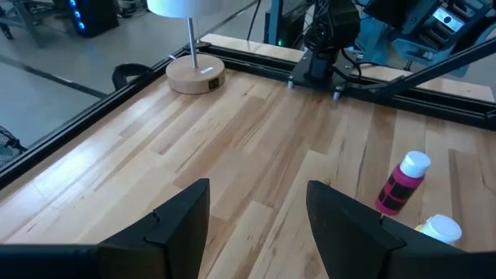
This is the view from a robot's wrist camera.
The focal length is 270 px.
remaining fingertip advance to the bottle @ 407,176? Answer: 19.6cm from the fingertips.
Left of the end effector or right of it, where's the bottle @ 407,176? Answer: Looks like right.
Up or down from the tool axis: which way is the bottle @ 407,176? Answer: Move down.
